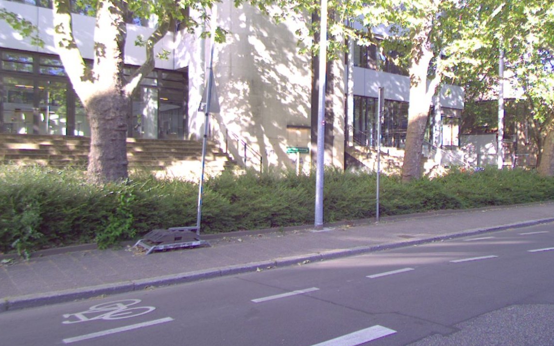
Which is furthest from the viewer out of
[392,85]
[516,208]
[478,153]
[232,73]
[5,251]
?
[478,153]

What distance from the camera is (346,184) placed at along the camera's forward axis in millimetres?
12504

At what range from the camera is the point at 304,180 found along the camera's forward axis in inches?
487

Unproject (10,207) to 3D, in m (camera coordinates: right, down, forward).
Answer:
(-3.89, 0.49, 7.37)

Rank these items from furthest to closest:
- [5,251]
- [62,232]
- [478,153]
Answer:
[478,153]
[62,232]
[5,251]

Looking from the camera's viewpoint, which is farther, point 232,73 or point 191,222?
point 232,73

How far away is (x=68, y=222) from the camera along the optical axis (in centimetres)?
777

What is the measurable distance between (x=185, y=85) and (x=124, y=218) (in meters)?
15.6

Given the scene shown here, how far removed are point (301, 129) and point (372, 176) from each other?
24.4 feet

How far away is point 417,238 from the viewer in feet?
31.9

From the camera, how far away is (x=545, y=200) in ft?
56.5

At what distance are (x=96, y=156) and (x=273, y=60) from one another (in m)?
12.2

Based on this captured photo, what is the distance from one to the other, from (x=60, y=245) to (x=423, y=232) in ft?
23.1

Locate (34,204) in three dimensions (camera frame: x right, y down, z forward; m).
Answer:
(-3.63, 0.46, 7.54)

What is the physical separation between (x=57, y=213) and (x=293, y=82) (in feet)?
45.9

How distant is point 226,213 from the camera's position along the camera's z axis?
955 centimetres

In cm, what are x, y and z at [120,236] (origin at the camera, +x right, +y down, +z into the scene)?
(-260, 102, 826)

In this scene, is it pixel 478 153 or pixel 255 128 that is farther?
pixel 478 153

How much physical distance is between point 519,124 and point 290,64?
35341 mm

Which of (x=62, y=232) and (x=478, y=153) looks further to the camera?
(x=478, y=153)

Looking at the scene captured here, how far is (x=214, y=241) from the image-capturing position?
348 inches

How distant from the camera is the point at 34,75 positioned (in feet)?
63.4

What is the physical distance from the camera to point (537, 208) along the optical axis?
15195mm
